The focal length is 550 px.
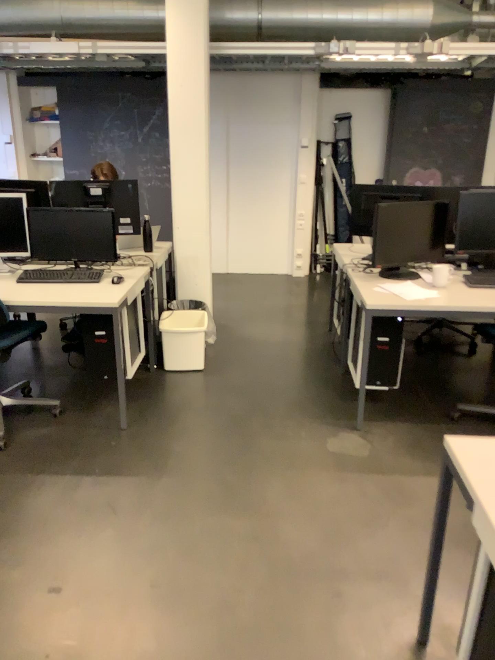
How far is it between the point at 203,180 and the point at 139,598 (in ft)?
9.91

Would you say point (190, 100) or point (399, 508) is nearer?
point (399, 508)

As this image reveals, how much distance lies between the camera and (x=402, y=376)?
3621 mm

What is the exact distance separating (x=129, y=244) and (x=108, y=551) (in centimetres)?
254

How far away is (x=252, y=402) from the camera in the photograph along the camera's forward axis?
130 inches

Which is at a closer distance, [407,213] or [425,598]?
[425,598]

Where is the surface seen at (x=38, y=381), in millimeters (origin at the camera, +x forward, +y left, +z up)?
(3400, 1294, -366)

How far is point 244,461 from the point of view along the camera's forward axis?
270 centimetres

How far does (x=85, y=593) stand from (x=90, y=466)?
797mm

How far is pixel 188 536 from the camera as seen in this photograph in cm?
219

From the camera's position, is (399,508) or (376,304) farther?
(376,304)

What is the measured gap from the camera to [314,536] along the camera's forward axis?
2195mm

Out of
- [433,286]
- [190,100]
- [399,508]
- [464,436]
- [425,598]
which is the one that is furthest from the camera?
[190,100]

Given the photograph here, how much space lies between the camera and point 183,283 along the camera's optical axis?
4.29 meters

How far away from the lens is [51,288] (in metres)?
2.89

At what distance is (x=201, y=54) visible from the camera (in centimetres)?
390

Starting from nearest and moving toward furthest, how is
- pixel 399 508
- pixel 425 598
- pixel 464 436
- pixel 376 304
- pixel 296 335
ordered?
1. pixel 425 598
2. pixel 464 436
3. pixel 399 508
4. pixel 376 304
5. pixel 296 335

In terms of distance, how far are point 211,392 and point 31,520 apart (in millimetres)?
1412

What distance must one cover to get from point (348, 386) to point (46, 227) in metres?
2.10

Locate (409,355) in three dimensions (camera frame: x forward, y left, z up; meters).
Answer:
(3.84, -1.15, -0.23)

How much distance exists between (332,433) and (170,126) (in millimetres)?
2467

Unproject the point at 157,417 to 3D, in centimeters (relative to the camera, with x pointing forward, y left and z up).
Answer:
(311, 51, -54)

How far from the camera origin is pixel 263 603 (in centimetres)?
188
